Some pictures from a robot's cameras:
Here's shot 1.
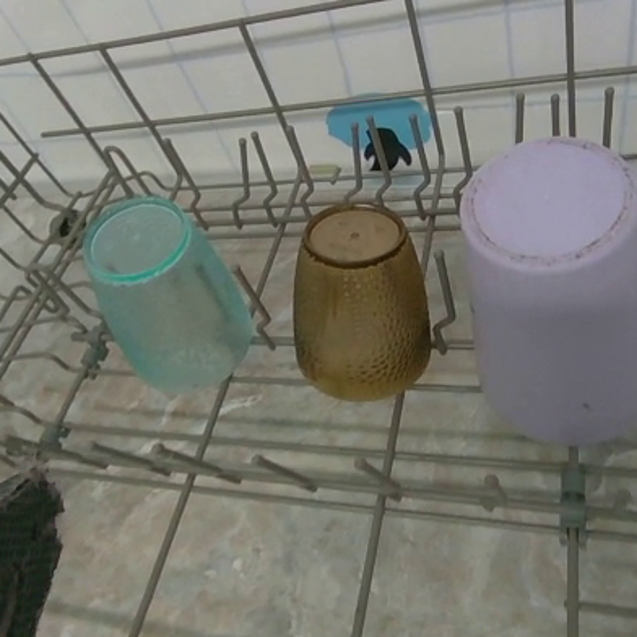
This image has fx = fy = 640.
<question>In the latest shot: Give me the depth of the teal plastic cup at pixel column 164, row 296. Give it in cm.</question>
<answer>About 31.0 centimeters.</answer>
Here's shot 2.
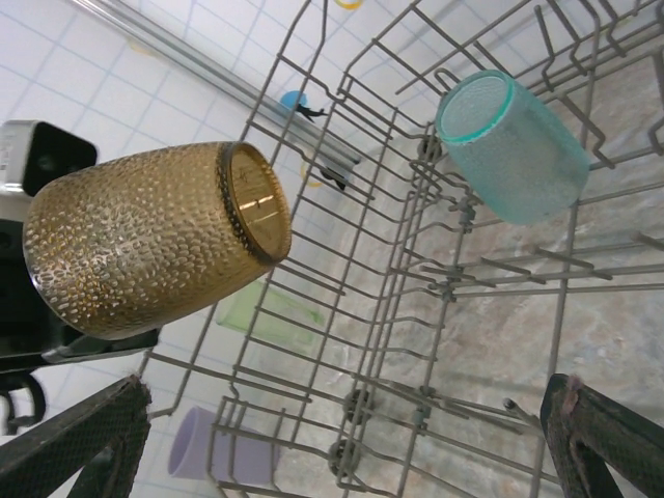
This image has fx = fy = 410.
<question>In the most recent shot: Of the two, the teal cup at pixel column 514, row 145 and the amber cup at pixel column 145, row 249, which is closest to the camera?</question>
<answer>The amber cup is in front.</answer>
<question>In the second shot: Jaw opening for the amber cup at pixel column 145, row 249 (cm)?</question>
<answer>It's about 6.2 centimeters across.</answer>
